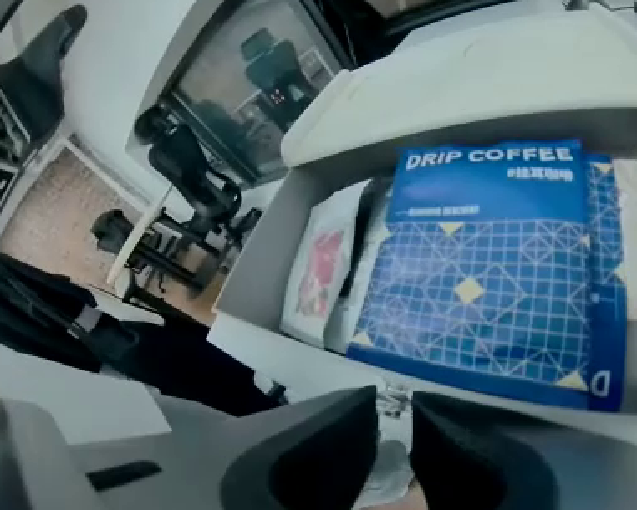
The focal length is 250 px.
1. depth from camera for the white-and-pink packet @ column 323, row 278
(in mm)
160 millimetres
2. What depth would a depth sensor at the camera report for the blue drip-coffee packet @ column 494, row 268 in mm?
85 millimetres
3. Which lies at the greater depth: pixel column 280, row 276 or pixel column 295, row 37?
pixel column 295, row 37
